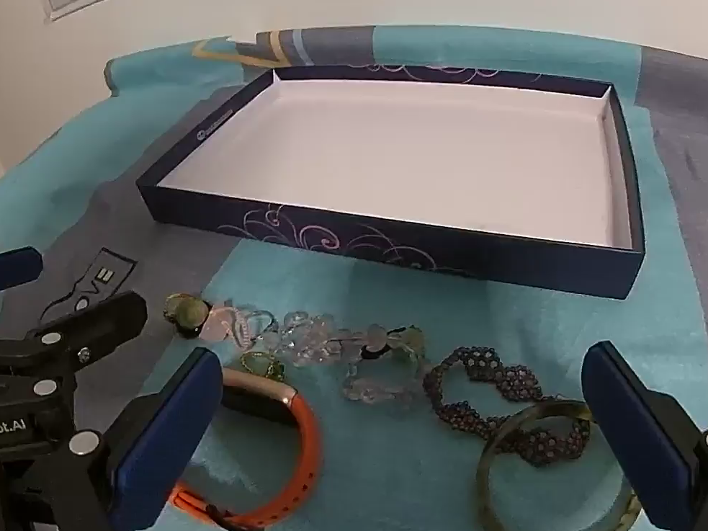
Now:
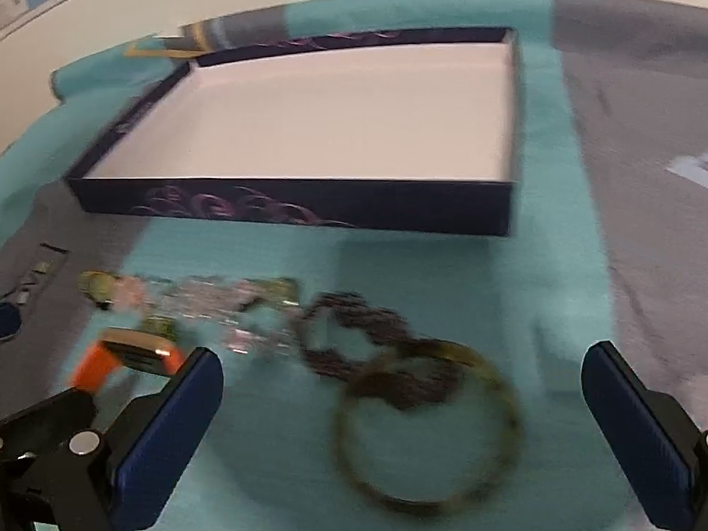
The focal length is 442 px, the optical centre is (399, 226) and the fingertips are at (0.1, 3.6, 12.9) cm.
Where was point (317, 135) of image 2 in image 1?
[419, 171]
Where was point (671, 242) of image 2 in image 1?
out of view
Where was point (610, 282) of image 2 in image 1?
out of view
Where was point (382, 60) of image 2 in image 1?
[479, 99]
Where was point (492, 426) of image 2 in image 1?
[619, 482]
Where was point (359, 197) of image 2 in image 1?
[482, 249]
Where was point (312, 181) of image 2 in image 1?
[433, 228]
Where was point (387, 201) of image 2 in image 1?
[516, 257]
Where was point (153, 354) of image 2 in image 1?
[277, 402]
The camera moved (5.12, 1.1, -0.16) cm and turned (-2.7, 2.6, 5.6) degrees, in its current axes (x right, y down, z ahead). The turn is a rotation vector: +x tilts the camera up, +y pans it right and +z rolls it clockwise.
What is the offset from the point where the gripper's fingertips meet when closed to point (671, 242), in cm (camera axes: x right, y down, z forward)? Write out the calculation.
Match in image 1: out of view, so can't triangulate
Estimated depth ≈ 17.9 cm
Right of the camera ≈ 12.8 cm
Down from the camera ≈ 0.7 cm
Offset = (right, down, depth) − fingertips = (12.8, 0.7, 17.9) − (0.1, 3.6, 12.9) = (12.7, -2.9, 5.0) cm
Between the fingers? no
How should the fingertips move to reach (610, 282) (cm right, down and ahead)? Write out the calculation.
Match in image 1: out of view, so can't triangulate
Estimated depth ≈ 17.0 cm
Right of the camera ≈ 8.9 cm
Down from the camera ≈ 2.4 cm
Offset = (right, down, depth) − fingertips = (8.9, 2.4, 17.0) − (0.1, 3.6, 12.9) = (8.8, -1.2, 4.1) cm
Between the fingers? no
